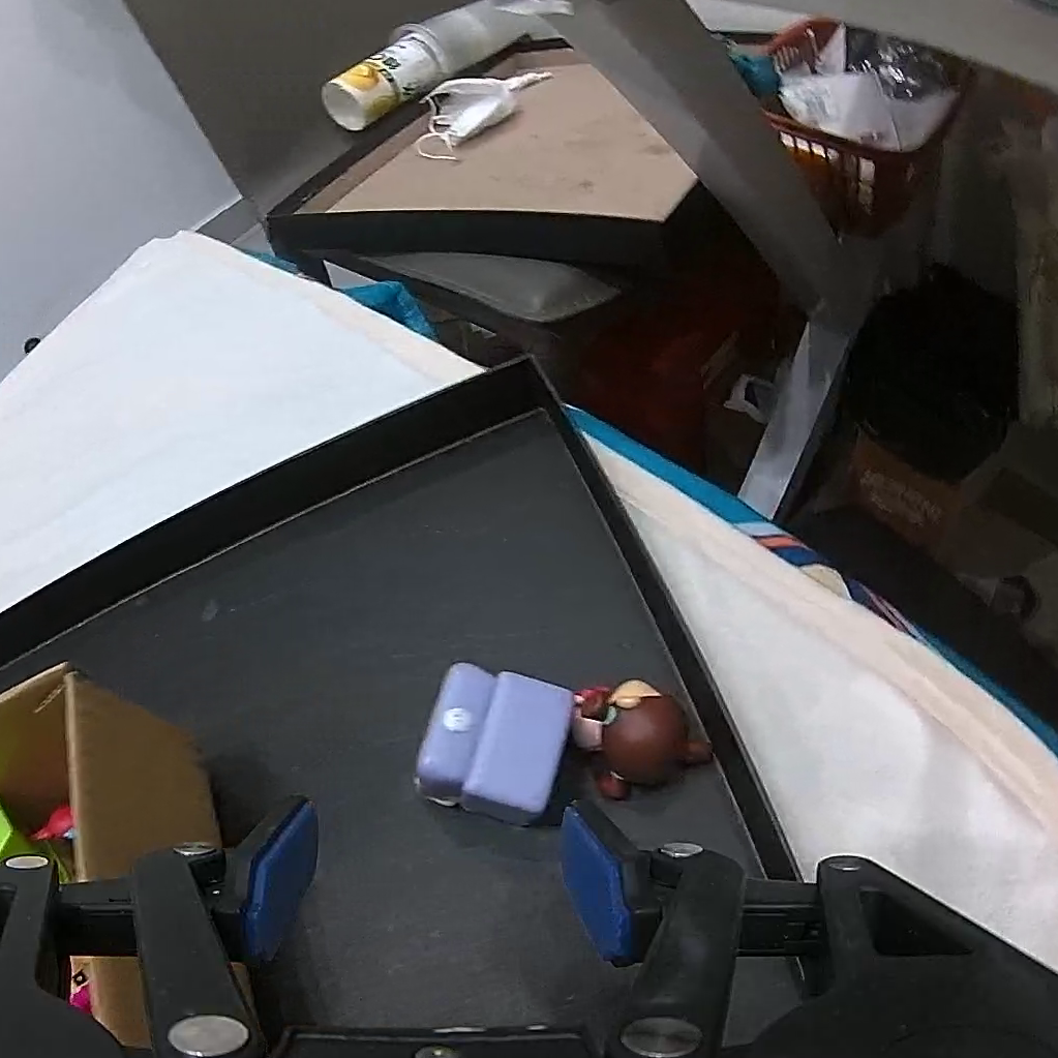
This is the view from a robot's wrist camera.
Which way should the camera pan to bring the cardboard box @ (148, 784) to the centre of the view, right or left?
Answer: left
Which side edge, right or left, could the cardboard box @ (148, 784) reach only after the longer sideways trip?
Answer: right
